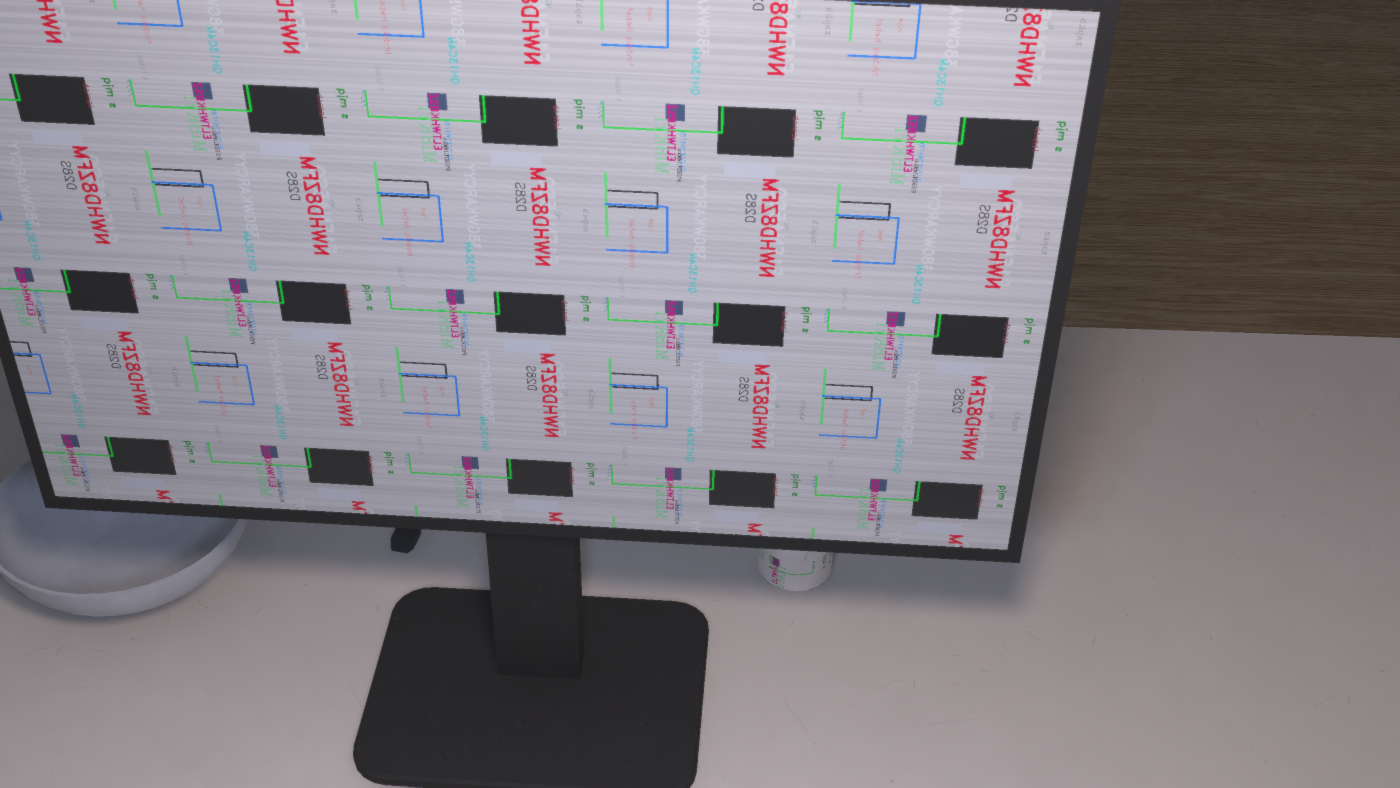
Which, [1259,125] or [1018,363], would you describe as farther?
[1259,125]

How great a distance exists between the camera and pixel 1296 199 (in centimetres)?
311.3

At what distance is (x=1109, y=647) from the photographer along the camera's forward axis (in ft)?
3.906

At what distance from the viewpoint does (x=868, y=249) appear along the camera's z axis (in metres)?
0.909

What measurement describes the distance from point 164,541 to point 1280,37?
2974 millimetres

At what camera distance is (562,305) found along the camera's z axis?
945 millimetres

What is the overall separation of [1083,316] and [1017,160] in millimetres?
2008

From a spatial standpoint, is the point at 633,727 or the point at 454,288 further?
the point at 633,727

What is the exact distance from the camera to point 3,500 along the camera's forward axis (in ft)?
3.999

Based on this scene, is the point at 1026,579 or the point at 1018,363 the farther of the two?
the point at 1026,579

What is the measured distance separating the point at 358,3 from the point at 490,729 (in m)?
0.491

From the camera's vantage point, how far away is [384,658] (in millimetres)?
1160

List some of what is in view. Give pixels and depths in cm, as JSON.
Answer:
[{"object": "monitor", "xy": [547, 307], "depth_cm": 94.6}]

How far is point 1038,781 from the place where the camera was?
109.9 centimetres

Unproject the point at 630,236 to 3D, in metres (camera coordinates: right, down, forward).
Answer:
(-0.037, -0.083, 0.914)

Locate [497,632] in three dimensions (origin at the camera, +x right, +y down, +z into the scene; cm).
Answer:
(-13.2, 15.5, 112.5)

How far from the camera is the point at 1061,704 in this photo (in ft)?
3.772

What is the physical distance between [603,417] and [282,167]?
0.748ft
